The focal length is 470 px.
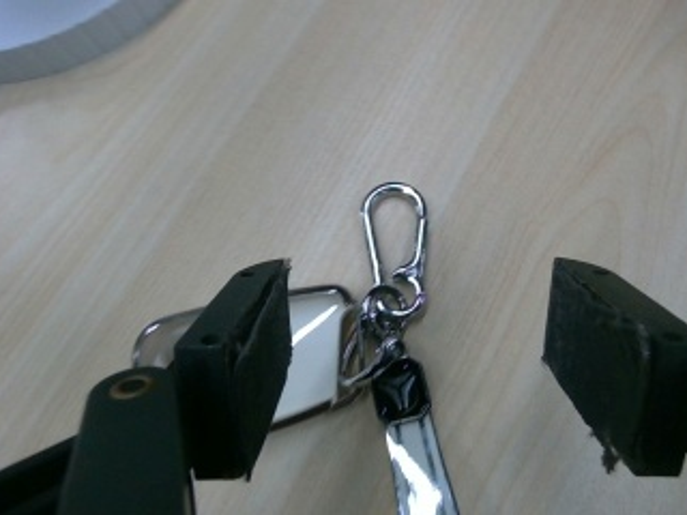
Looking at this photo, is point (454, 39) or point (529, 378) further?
point (454, 39)

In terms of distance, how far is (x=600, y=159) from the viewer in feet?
0.50

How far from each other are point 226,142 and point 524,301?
118mm

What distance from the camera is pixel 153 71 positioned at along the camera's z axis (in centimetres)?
18.5

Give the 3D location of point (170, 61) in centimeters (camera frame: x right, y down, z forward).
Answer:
(-6.6, -7.6, 18.5)

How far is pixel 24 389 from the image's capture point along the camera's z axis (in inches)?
6.28

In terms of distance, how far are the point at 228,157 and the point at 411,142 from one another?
0.215 ft

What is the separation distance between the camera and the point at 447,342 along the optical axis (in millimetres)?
145

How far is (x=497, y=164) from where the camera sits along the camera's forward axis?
0.16m

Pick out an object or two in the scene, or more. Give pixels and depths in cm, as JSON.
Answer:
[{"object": "silver key fob", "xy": [312, 359], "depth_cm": 13.7}, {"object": "carabiner", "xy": [396, 230], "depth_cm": 15.6}]

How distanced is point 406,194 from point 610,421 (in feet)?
0.32

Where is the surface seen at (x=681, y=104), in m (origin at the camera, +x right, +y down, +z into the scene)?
(0.120, -0.054, 0.154)

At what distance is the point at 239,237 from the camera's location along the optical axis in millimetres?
163

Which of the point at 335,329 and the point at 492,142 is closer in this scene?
the point at 335,329

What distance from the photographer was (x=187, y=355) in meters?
0.07

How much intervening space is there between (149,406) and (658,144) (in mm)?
170

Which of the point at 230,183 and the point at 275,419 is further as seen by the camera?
the point at 230,183

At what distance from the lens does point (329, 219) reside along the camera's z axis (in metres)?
0.16
